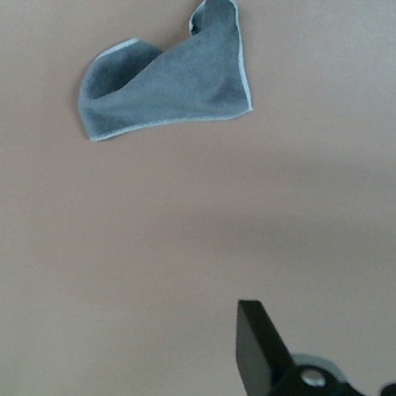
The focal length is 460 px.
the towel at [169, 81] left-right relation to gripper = right
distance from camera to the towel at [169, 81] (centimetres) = 50.1
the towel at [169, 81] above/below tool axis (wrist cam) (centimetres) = 8.6 up
